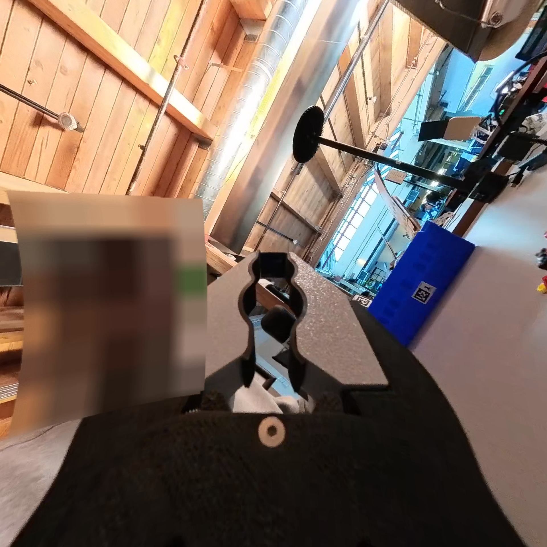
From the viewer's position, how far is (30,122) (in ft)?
5.640

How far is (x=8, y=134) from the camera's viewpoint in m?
1.671

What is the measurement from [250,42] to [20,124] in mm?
2352

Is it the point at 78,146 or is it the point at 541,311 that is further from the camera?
the point at 78,146

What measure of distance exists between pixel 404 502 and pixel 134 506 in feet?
0.156

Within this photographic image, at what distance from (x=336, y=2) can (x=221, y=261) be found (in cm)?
297.5

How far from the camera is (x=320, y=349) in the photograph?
0.240 feet

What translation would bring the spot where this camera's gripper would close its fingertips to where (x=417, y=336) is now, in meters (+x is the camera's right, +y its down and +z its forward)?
(0.284, 0.138, 0.301)

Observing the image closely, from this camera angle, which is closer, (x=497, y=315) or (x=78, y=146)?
(x=497, y=315)

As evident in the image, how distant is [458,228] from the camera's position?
69.7 cm

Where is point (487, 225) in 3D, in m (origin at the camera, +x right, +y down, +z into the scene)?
(0.449, -0.101, 0.483)

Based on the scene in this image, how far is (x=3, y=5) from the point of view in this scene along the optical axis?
138.2cm

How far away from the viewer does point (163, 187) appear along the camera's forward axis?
2709 millimetres

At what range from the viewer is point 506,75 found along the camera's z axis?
173.39 inches

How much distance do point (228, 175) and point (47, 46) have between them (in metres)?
1.553

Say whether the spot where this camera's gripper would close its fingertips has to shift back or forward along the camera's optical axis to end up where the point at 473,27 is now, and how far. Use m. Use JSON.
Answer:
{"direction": "forward", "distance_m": 0.098}

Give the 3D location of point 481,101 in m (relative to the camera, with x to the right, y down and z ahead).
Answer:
(4.226, -3.487, 4.654)

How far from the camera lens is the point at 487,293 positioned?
0.268 meters

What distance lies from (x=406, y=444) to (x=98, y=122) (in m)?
2.832

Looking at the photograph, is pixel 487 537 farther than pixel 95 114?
No

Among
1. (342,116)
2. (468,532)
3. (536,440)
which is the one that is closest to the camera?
(468,532)

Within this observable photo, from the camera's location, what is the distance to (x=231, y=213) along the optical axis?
9.255ft

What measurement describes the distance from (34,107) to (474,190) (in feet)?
8.634

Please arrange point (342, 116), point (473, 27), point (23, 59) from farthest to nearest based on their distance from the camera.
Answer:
point (342, 116), point (23, 59), point (473, 27)

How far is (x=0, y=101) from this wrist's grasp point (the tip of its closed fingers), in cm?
261.9

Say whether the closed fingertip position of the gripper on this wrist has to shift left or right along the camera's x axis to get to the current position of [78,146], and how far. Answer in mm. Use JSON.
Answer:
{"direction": "left", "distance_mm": 1686}

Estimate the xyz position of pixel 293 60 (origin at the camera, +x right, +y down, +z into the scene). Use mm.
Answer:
(219, -2362, 2542)
